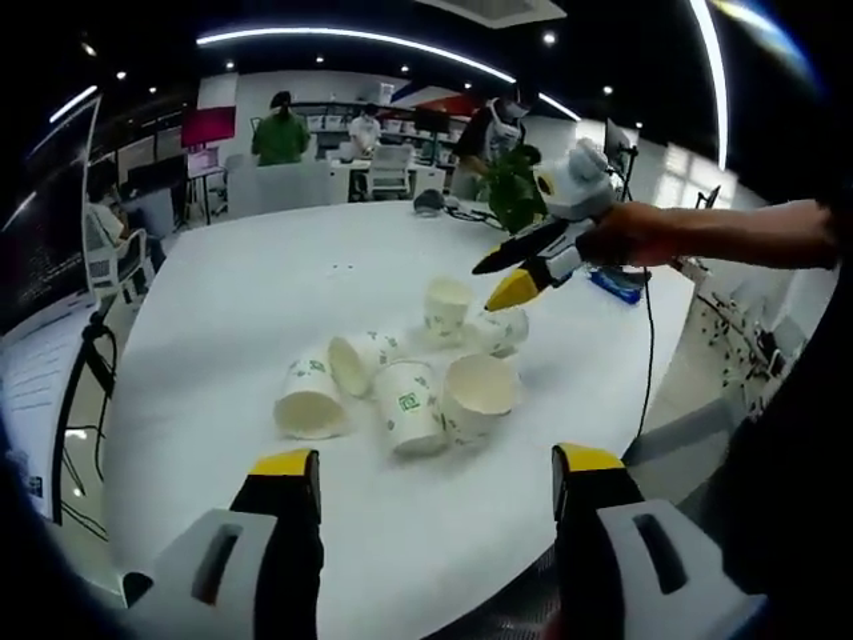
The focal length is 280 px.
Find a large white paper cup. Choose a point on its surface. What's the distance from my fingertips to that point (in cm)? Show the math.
Where the fingertips would meet: at (428, 428), depth ~ 12.4 cm
Large white paper cup: at (481, 392), depth ~ 25.2 cm
Ahead = object depth - fingertip depth = 25.2 - 12.4 = 12.8 cm
Right of the fingertips ~ 4.7 cm
Down from the fingertips ~ 1.7 cm
Straight-line distance = sqrt(ahead**2 + right**2 + down**2) = sqrt(12.8**2 + 4.7**2 + 1.7**2) = 13.7 cm
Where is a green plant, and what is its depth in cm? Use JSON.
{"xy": [516, 203], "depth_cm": 75.8}
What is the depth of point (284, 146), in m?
1.627
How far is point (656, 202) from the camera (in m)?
3.655
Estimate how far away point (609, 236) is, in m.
0.247
